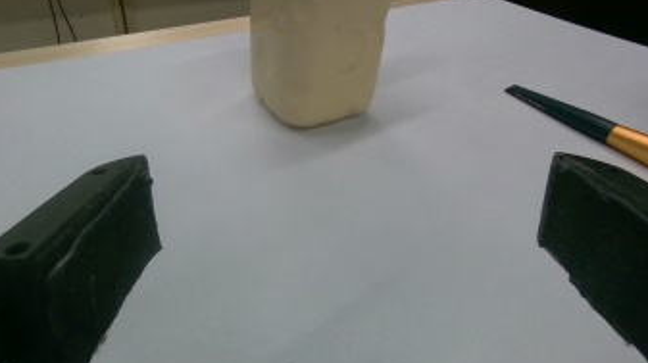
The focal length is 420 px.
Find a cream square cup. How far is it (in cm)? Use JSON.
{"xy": [322, 35], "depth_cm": 26.5}
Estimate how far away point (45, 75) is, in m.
0.356
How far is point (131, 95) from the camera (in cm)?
33.8
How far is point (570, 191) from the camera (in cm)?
8.3
